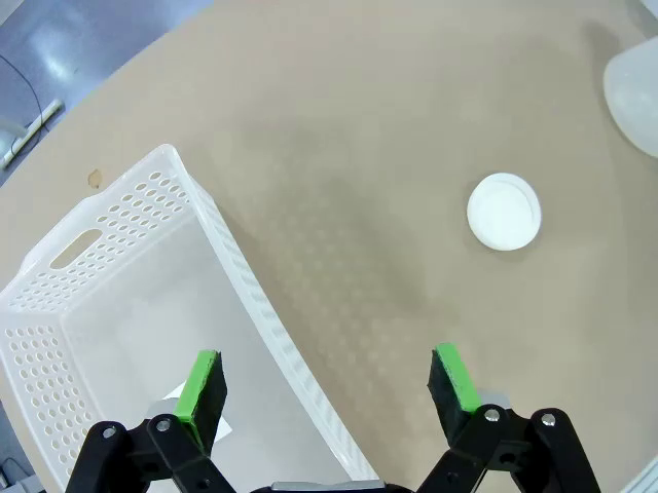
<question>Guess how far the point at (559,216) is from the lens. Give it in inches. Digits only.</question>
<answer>9.5</answer>
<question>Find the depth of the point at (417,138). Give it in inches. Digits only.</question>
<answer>10.2</answer>
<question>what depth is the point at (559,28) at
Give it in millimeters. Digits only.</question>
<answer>259</answer>
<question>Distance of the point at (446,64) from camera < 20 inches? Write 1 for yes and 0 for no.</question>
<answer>1</answer>
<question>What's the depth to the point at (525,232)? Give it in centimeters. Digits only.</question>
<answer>23.5</answer>
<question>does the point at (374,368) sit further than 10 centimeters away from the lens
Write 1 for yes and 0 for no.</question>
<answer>1</answer>
